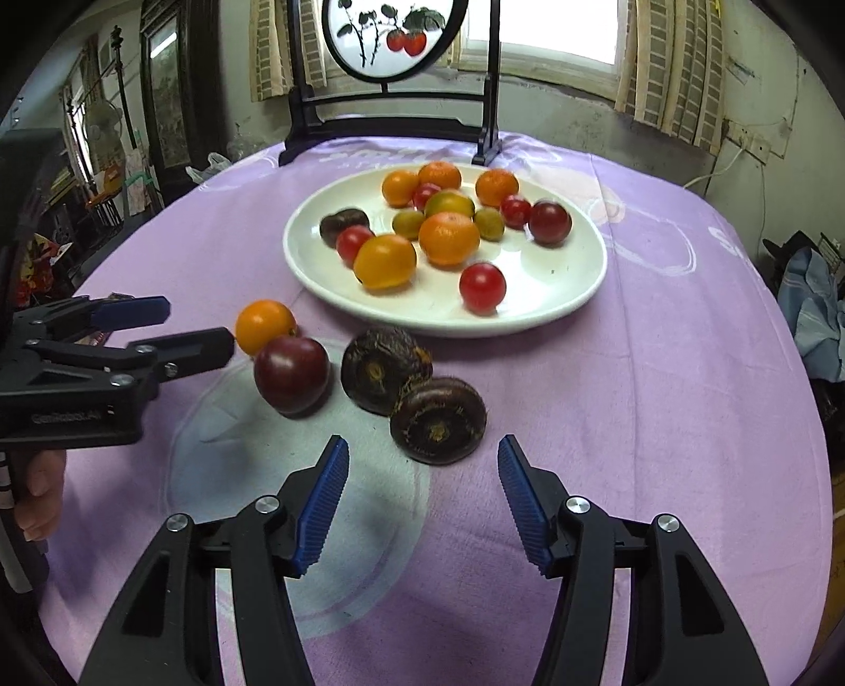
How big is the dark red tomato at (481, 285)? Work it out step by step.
Real size: about 3.1 cm
Opposite edges: (473, 264), (492, 311)
Size in pixels = sqrt((492 - 473)^2 + (311 - 264)^2) = 51 px
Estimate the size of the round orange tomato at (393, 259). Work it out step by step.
Real size: about 4.2 cm
Opposite edges: (352, 267), (416, 256)
Size in pixels = sqrt((416 - 352)^2 + (267 - 256)^2) = 65 px
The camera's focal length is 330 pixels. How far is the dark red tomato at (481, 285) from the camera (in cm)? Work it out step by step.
Depth = focal length * real size / size in pixels = 330 * 3.1 / 51 = 20.1 cm
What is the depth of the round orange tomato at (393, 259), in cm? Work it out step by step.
Depth = focal length * real size / size in pixels = 330 * 4.2 / 65 = 21.3 cm
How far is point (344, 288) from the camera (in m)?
0.218
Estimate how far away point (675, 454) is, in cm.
14.2
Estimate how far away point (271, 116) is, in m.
1.027
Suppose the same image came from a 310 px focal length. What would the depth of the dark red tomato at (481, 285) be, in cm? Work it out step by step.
Depth = focal length * real size / size in pixels = 310 * 3.1 / 51 = 18.8 cm
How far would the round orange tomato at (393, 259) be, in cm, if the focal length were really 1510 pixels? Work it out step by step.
Depth = focal length * real size / size in pixels = 1510 * 4.2 / 65 = 97.6 cm
